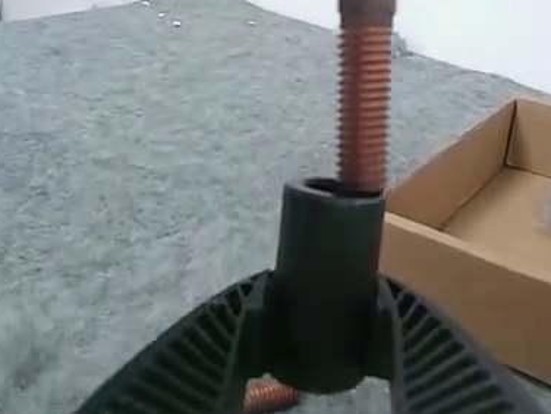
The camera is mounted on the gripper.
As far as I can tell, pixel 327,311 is 11.2 cm from the camera.
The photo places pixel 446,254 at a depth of 21.1 cm.
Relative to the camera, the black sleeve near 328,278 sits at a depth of 11.0 cm.
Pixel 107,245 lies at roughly 28.9 cm from the camera.
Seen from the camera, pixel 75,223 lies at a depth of 30.5 cm.
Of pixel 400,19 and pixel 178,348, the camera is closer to pixel 178,348.
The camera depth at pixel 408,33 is 51.6 cm.
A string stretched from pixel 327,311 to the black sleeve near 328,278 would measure 0.6 cm.
